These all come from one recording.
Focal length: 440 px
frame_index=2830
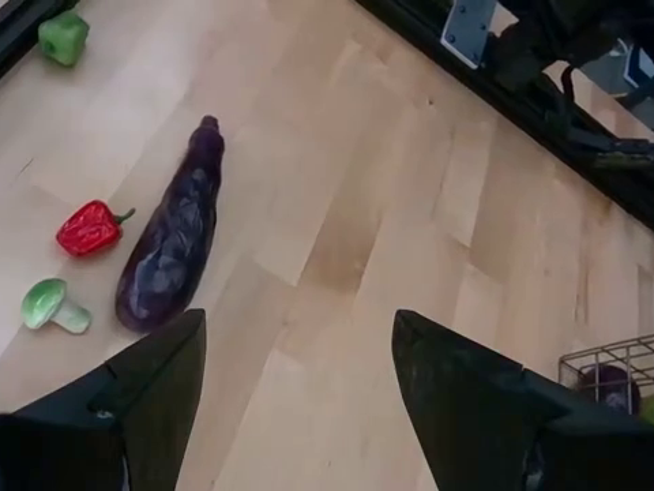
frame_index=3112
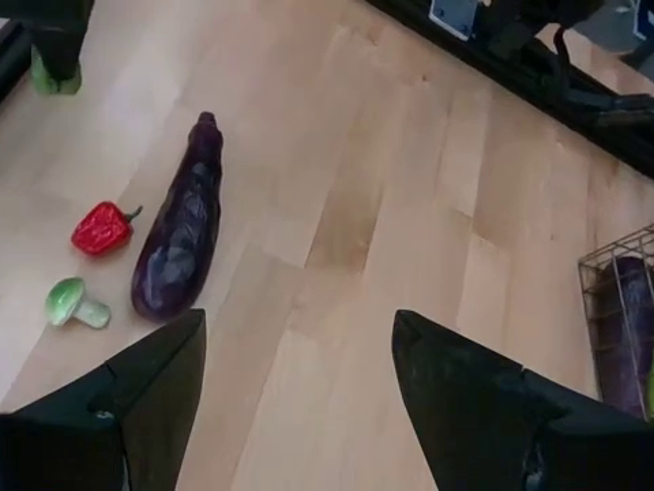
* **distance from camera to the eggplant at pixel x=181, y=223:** 0.27 meters.
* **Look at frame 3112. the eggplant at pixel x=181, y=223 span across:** 0.04 meters.
